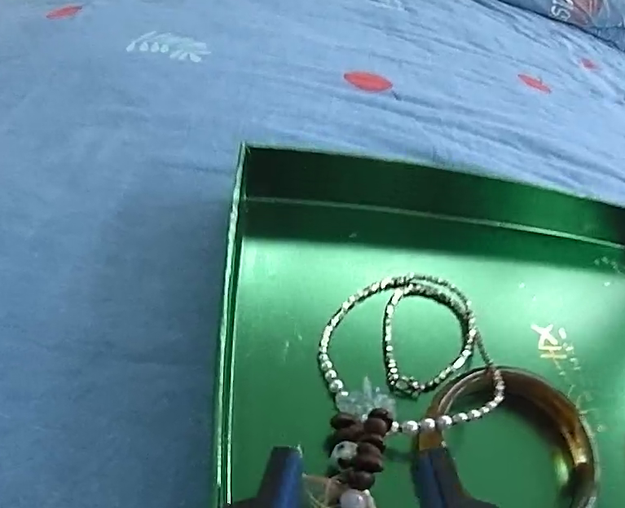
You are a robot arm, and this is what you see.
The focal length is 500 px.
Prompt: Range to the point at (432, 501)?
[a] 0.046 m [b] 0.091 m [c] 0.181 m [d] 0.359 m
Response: [b] 0.091 m

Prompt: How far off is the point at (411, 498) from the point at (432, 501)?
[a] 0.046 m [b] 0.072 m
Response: [b] 0.072 m

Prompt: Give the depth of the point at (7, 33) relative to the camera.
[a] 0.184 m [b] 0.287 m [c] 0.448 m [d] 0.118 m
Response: [c] 0.448 m

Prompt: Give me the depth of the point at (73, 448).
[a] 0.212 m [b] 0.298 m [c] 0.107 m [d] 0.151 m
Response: [d] 0.151 m

